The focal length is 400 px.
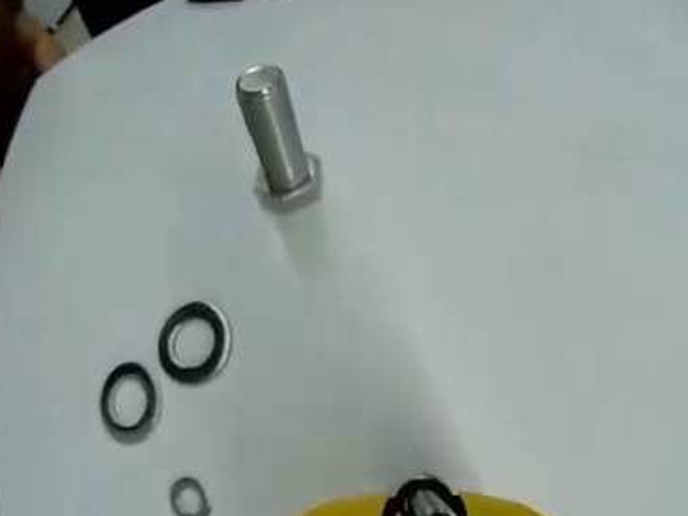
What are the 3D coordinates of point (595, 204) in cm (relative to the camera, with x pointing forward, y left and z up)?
(17.2, -12.5, 3.2)

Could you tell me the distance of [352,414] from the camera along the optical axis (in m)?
0.14

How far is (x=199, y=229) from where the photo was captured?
19.0cm

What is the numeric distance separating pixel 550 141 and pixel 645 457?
17.0 cm

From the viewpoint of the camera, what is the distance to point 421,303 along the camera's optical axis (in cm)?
15.7

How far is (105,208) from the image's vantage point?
21.0cm

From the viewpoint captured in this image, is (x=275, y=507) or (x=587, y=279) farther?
(x=587, y=279)

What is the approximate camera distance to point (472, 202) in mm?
178

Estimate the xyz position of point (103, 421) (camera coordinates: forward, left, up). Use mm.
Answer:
(149, 115, -68)

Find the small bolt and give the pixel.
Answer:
[434, 515]

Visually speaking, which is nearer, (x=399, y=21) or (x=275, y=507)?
(x=275, y=507)

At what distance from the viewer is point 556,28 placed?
26.3cm

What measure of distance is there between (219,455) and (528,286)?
0.475ft

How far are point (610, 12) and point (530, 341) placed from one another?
1.294 feet

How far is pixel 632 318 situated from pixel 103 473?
25.2cm

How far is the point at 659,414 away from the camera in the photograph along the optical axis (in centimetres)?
12.0

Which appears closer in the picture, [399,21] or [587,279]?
[587,279]

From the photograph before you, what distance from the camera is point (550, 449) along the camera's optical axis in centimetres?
12.2
